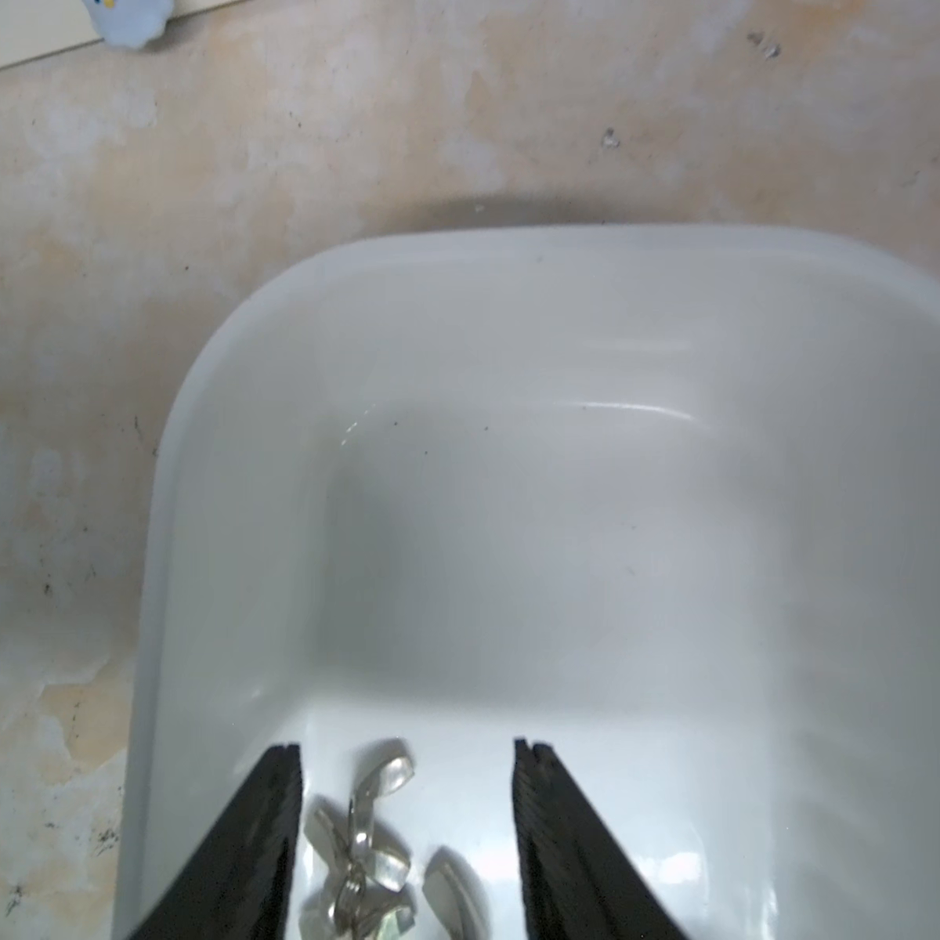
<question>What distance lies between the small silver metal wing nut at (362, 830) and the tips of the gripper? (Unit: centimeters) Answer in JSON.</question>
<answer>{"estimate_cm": 7.7}</answer>
